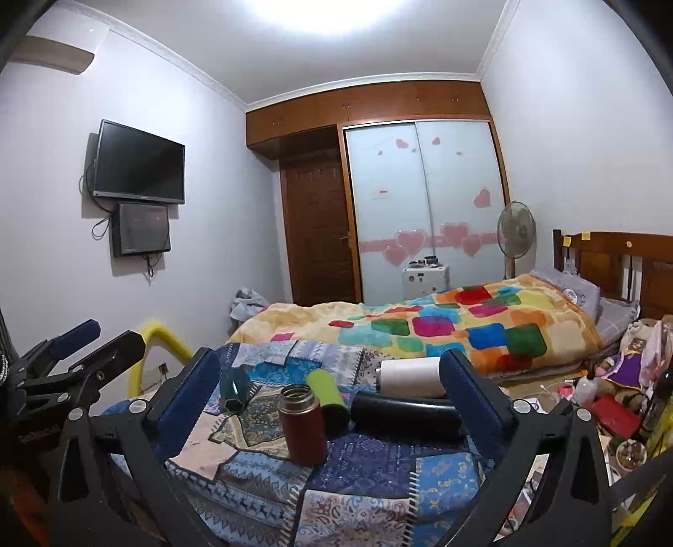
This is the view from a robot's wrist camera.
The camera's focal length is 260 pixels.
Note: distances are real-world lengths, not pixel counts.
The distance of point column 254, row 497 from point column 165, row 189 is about 166 cm.
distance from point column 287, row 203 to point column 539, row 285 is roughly 285 cm
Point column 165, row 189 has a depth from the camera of 133 cm.
